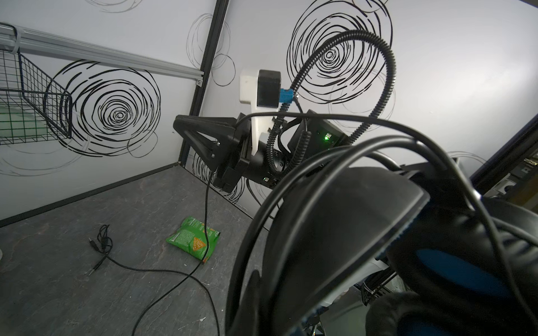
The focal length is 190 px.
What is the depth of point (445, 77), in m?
0.534
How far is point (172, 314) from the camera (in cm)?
46.5
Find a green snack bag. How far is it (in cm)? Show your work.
Position in the image: (192, 241)
Endpoints: (178, 229), (214, 248)
Size in the image = √((214 - 178)² + (248 - 229)²) = 41 px
True size ≈ 13.2 cm
Distance from the camera = focal length · true size / size in the image = 190 · 13.2 / 41 = 61.2 cm
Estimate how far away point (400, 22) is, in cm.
54.1
